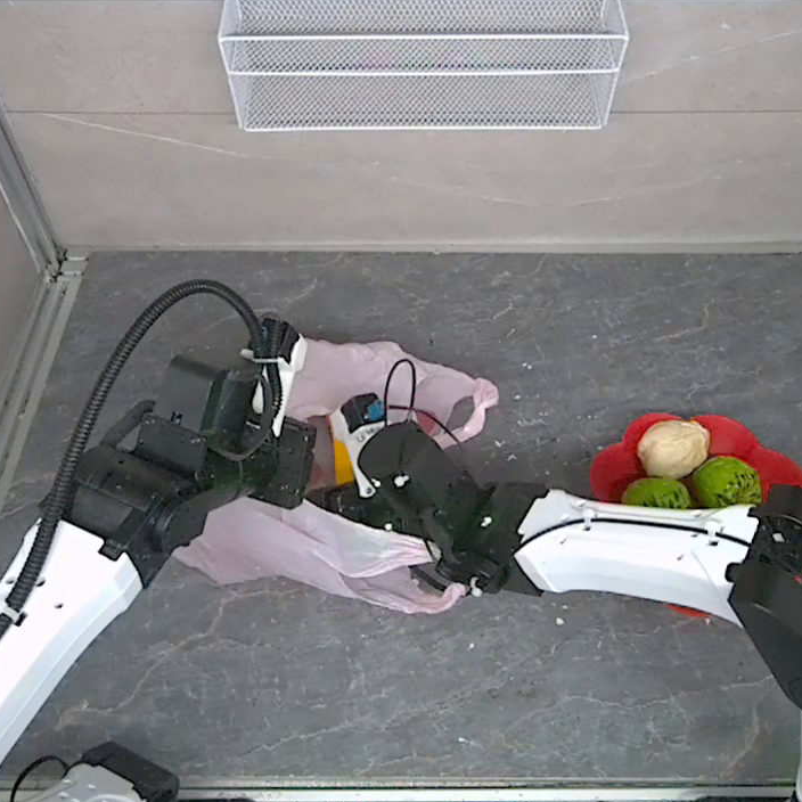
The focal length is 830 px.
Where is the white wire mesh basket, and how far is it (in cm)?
(285, 68), 95.5 cm
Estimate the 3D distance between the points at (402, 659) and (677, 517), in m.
0.419
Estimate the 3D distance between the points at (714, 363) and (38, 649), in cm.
90.7
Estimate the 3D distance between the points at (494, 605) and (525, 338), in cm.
37.7
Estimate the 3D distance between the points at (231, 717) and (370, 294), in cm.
57.6
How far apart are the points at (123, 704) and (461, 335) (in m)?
0.596
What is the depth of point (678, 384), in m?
1.086
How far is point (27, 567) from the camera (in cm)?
47.7
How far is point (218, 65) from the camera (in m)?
0.885
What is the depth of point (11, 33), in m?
1.001
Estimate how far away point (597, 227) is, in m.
1.242
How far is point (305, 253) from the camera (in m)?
1.233
